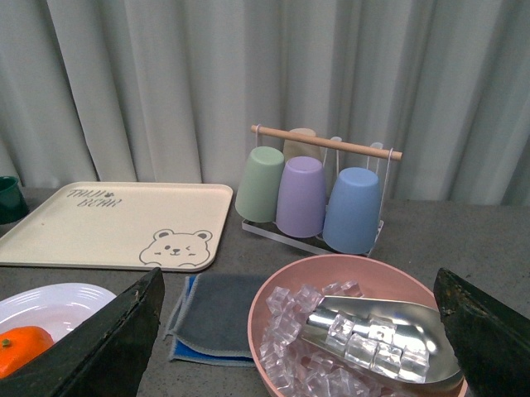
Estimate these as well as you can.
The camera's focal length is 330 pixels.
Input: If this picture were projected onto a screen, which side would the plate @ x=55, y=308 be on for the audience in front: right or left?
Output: left
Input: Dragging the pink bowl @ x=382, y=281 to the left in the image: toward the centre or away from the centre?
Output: toward the centre
